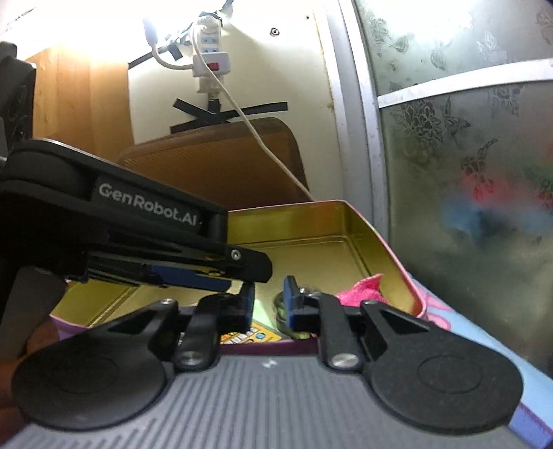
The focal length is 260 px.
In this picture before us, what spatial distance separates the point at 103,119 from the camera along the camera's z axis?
399mm

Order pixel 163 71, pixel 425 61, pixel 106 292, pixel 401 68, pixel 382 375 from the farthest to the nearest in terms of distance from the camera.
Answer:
pixel 163 71 → pixel 401 68 → pixel 425 61 → pixel 106 292 → pixel 382 375

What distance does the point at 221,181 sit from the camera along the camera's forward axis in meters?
0.454

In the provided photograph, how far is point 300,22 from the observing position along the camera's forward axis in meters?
0.444

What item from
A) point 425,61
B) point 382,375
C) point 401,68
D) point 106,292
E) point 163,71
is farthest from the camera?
point 163,71

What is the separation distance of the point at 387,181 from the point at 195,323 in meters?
0.484

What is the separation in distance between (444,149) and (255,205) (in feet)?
1.111

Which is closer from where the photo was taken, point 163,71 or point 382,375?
point 382,375

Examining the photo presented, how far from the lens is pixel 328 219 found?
1.318ft

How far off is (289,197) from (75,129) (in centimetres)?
46.9

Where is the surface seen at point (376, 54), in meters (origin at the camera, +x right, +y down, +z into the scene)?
(0.190, -0.316, 0.382)

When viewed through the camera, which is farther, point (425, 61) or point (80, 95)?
point (80, 95)

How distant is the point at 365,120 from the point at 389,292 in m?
0.400

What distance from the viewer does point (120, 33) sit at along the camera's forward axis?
14.07 inches

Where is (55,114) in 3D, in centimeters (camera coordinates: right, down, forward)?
(-46.5, -23.2, 36.1)

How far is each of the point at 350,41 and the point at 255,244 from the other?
452mm

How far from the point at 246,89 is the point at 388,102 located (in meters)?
0.271

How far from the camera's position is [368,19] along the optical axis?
35.6 cm

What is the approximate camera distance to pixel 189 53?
16.12 inches

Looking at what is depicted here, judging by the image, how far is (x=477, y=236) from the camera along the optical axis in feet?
0.939

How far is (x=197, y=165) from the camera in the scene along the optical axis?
440mm

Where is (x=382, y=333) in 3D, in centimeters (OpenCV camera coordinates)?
(3.1, 3.1, 6.6)

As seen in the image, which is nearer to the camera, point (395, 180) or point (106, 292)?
point (106, 292)
